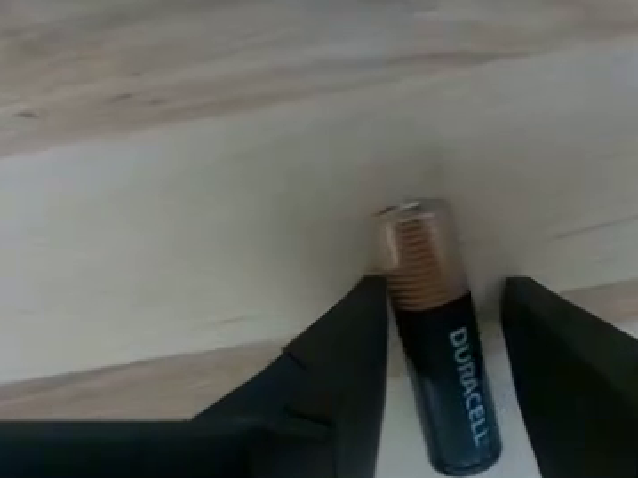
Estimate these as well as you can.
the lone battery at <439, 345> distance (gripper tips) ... 0.7 in
